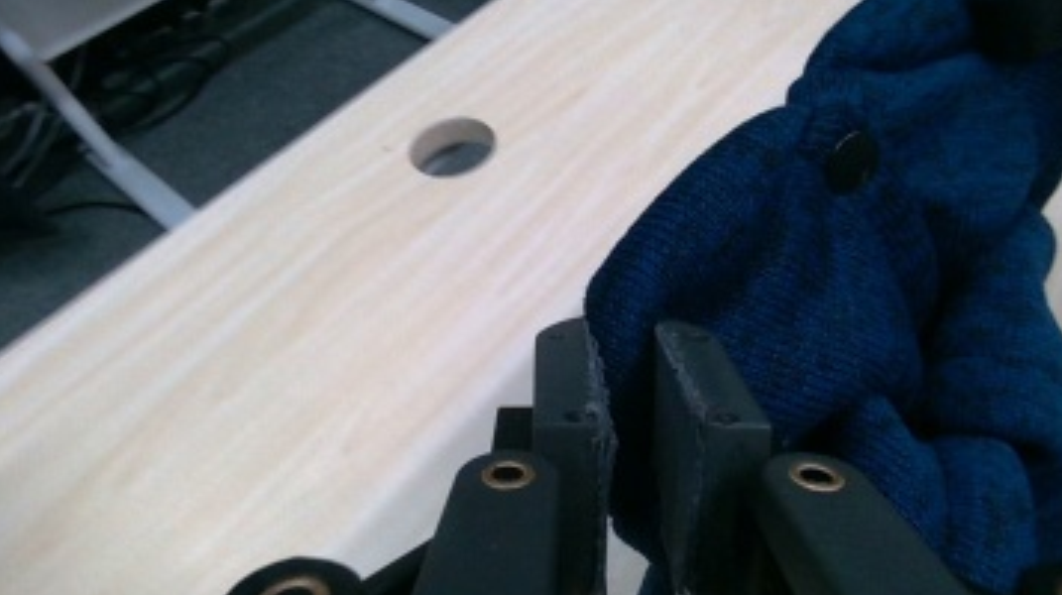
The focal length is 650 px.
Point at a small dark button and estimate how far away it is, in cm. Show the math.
Position in the image: (852, 162)
Edge pixels: (828, 185), (872, 141)
Apparent span = sqrt((872 - 828)**2 + (185 - 141)**2) = 62 px
Actual span ~ 1.1 cm
Depth = focal length * actual span / apparent span = 650 * 1.1 / 62 = 11.5 cm
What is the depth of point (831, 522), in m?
0.062
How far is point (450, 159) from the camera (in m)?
0.379
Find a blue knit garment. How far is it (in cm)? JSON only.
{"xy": [861, 287], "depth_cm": 10.5}
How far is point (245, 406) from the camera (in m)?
0.290
